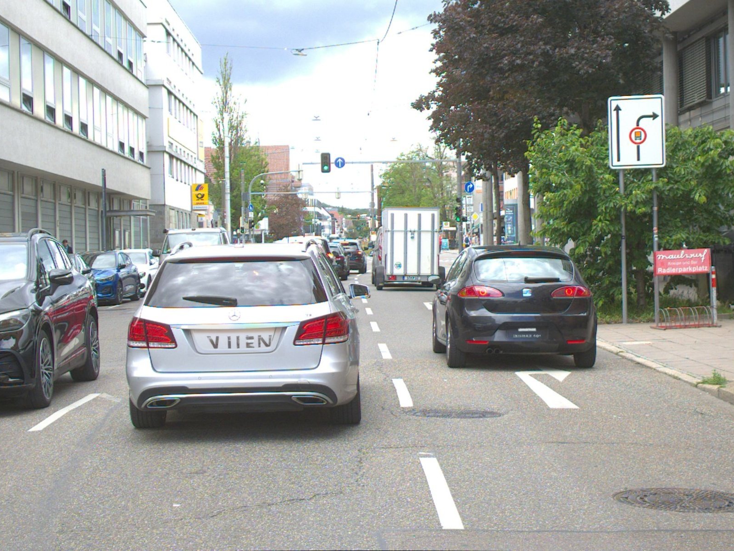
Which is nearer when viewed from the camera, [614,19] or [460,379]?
[460,379]

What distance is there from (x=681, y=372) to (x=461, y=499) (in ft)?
29.0

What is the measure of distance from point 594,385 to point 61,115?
3828cm

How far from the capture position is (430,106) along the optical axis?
53.1 metres

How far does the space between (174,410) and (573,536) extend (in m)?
4.30

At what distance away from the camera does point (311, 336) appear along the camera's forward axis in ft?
37.1

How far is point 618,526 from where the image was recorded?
8.57 m

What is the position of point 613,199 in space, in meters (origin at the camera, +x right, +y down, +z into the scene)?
(4.03, -1.23, 25.70)

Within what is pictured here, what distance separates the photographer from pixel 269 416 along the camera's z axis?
11625mm

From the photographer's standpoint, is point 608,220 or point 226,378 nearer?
point 226,378

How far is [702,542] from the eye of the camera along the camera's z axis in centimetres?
817

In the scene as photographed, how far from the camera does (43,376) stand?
47.8 feet

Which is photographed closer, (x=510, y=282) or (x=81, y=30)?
(x=510, y=282)

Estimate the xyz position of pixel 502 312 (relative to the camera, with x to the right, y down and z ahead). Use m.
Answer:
(1.51, 0.40, 17.52)

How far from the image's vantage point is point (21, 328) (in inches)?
577

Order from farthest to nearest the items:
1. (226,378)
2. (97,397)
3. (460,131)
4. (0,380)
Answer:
1. (460,131)
2. (97,397)
3. (0,380)
4. (226,378)

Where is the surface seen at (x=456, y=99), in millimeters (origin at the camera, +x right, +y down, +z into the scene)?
(2487, -4861, 43769)

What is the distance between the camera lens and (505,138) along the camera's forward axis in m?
41.4

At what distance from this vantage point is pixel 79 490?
9701 mm

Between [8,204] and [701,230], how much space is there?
26.3 metres

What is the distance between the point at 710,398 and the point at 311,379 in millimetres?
5264

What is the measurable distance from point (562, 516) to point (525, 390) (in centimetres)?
687

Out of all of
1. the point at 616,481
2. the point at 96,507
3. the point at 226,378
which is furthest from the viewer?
the point at 226,378
